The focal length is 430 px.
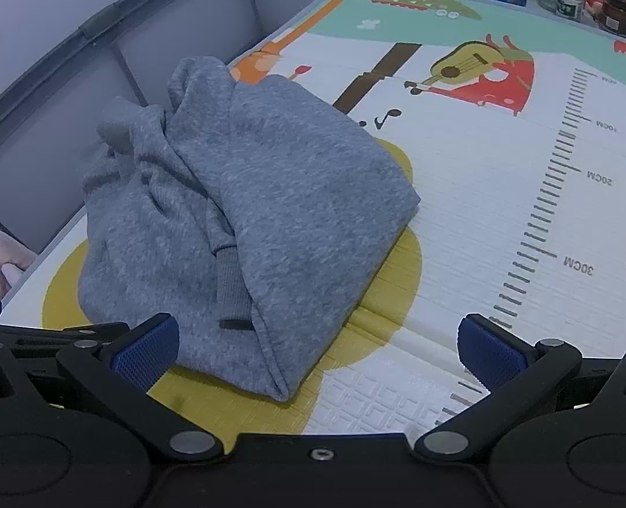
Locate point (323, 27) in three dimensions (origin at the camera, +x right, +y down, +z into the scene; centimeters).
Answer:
(1.6, -36.4, 62.9)

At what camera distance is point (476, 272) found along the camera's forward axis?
328mm

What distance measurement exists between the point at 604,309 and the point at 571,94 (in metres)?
0.311

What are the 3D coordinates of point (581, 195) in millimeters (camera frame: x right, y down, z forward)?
(259, -50, 357)

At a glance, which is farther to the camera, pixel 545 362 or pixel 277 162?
pixel 277 162

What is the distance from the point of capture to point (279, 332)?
0.271m

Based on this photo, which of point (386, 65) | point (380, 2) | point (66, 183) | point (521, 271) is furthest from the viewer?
point (66, 183)

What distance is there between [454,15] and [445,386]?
23.14 inches

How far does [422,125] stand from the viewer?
17.40 inches

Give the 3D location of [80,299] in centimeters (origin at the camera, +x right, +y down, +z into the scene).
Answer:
(-18.2, 4.1, 30.5)

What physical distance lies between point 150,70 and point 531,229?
1.726 meters

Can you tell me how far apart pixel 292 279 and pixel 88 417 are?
0.230 m

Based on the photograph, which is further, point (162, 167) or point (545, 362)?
point (162, 167)

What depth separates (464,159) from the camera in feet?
1.331

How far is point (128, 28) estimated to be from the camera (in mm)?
1428

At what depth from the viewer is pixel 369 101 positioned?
1.576 feet

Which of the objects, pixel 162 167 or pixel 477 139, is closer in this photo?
pixel 162 167

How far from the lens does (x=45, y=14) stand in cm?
111.1

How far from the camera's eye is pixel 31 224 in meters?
1.426

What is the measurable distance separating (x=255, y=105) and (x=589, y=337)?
13.73 inches

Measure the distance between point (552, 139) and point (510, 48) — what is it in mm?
214

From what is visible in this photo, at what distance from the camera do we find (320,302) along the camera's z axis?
0.965 feet

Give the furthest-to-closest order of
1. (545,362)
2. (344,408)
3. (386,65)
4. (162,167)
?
(386,65) → (162,167) → (344,408) → (545,362)
